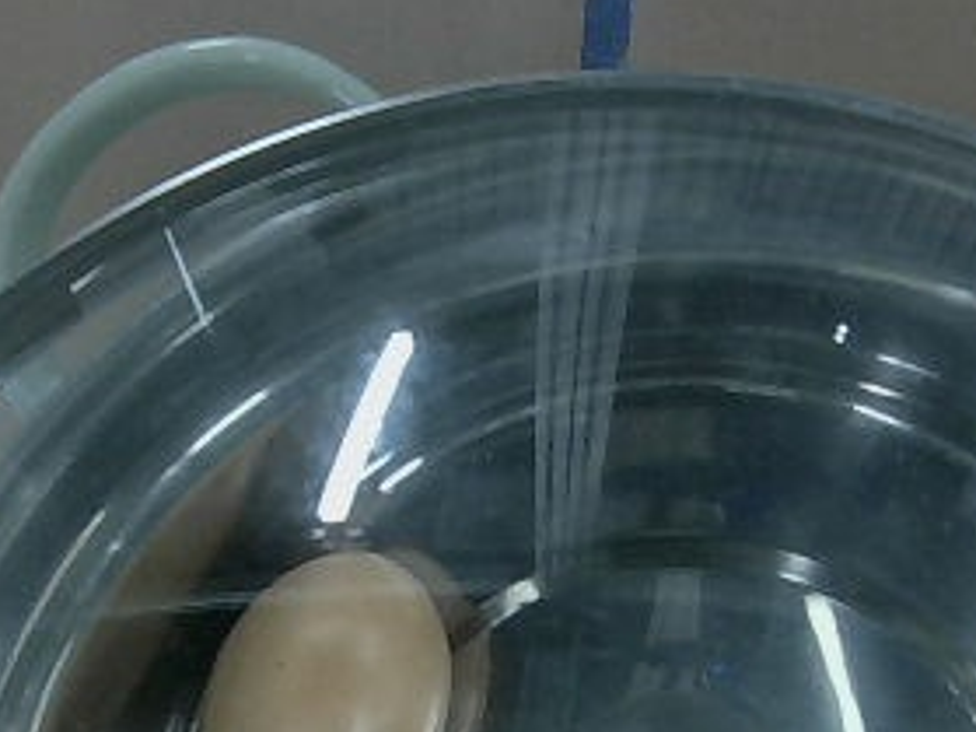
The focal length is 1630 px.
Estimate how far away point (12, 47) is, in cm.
36.5
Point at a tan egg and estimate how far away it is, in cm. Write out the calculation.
Position in the image: (334, 681)
Edge pixels: (201, 716), (446, 716)
Size in the image = 446 - 201 = 245 px
Real size: about 4.2 cm
Distance from the camera = focal length * real size / size in the image = 1630 * 4.2 / 245 = 27.9 cm
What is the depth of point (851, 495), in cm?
27.3
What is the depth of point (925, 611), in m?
0.28
